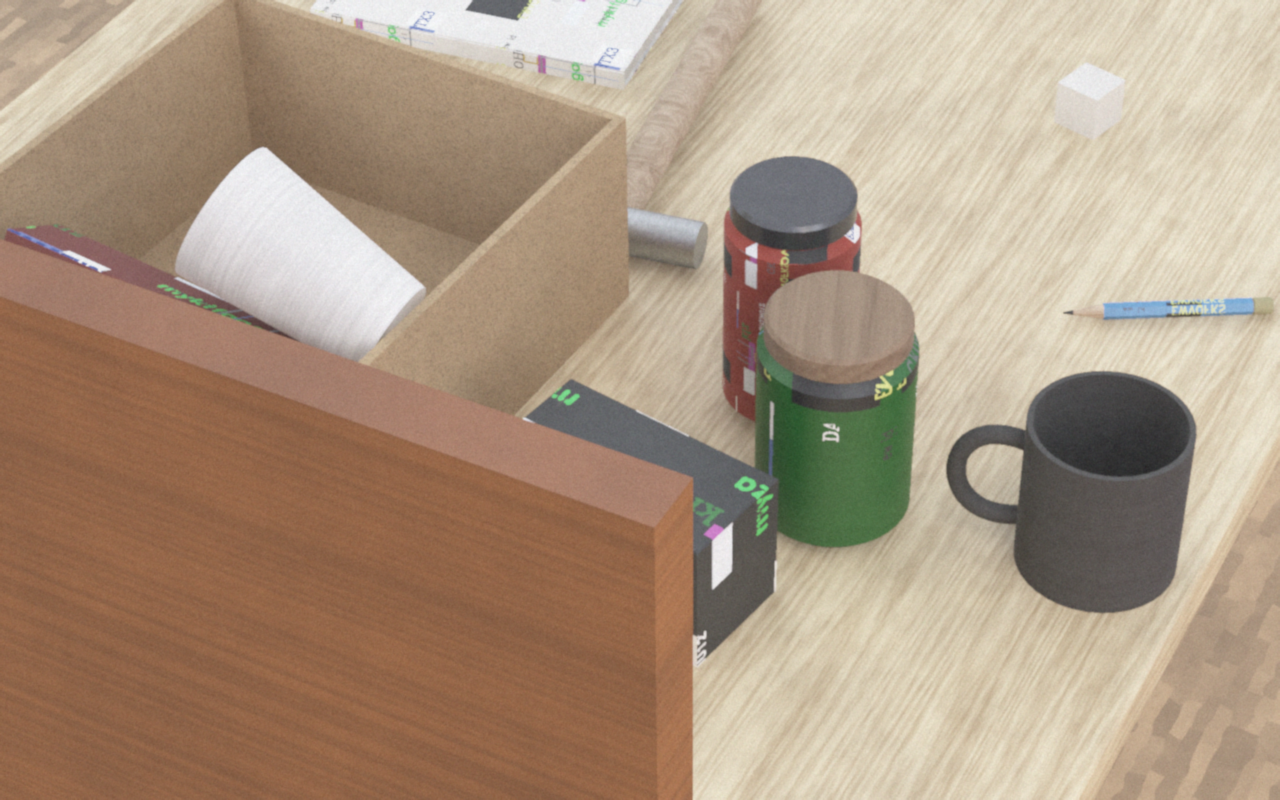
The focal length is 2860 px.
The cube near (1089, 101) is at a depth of 1.68m.
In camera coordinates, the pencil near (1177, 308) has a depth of 1.56m.
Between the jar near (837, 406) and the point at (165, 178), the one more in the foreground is the jar near (837, 406).
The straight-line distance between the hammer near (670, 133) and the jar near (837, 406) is 0.35m.
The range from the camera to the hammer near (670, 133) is 1.67m.
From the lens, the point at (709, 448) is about 1.37m away.
